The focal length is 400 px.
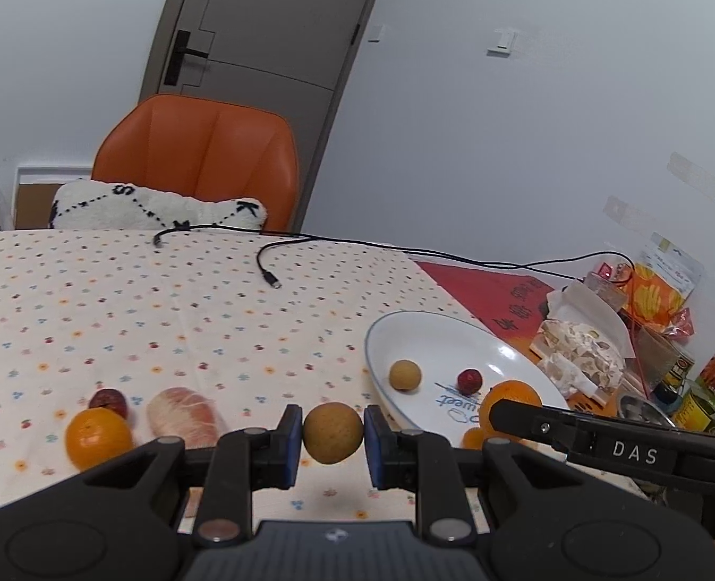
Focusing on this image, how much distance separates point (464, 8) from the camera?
3.603 ft

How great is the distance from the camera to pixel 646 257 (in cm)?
69.5

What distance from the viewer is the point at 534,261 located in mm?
961

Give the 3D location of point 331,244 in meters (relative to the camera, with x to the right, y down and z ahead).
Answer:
(-0.039, -0.071, 0.604)

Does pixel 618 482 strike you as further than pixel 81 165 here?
No

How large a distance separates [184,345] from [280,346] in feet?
0.271

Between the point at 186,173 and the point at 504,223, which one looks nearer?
the point at 186,173

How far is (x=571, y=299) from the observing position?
1.526 ft

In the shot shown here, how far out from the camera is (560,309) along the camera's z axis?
47.9 cm

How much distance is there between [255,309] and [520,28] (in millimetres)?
1162

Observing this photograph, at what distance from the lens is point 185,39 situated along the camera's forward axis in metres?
1.218

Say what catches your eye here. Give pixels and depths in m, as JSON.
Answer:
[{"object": "dark red fruit", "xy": [108, 402], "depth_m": 0.190}, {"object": "small tan round fruit", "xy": [332, 432], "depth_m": 0.137}, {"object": "white plate", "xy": [424, 327], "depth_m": 0.386}, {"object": "bench", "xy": [74, 306], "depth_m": 0.276}]

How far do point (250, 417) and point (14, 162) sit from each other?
163.4 cm

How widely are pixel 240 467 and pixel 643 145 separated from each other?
1005 millimetres

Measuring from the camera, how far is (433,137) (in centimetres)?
125.1

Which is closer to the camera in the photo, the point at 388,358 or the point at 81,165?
the point at 388,358

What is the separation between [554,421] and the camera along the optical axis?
159 millimetres

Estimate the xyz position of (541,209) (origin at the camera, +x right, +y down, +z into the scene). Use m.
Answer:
(0.481, -0.217, 0.942)
